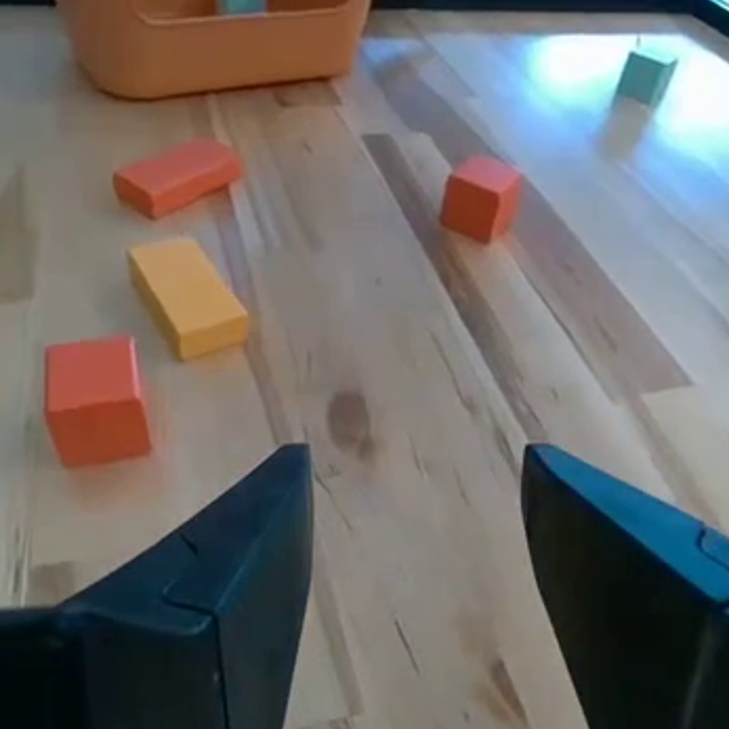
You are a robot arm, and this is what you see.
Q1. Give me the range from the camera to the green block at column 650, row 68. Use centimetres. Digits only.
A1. 49.3

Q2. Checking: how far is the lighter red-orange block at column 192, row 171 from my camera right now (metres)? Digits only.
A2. 0.346

